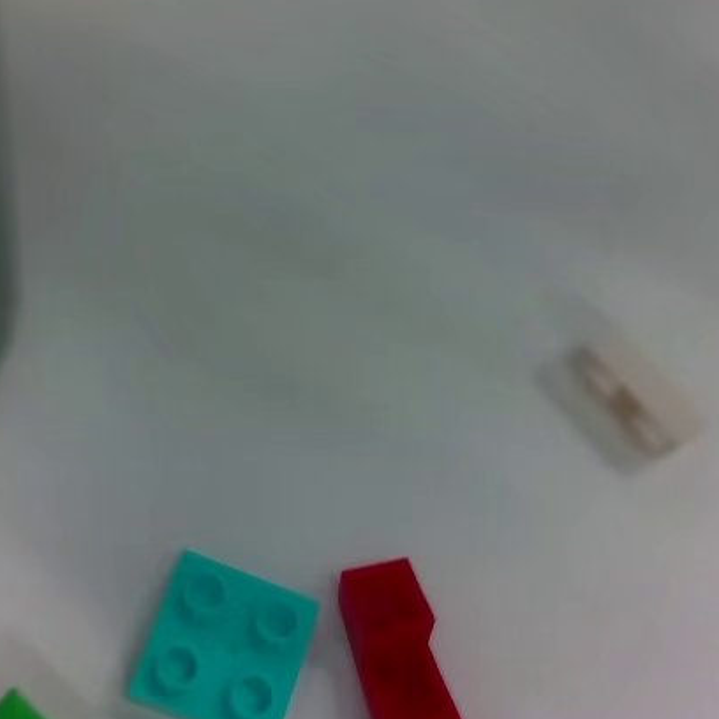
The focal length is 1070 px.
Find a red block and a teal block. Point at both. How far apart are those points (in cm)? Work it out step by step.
Red block: pixel (381, 601), depth ≈ 22.6 cm
Teal block: pixel (229, 638), depth ≈ 21.9 cm
Offset in the image plane ≈ 3.2 cm
Depth offset = 22.6 - 21.9 = 0.7 cm
Distance = √(offset in the image plane² + depth offset²) = √(3.2² + 0.7²) = 3.3 cm
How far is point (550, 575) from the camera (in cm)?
24.2
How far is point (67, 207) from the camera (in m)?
0.268
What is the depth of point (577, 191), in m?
0.287
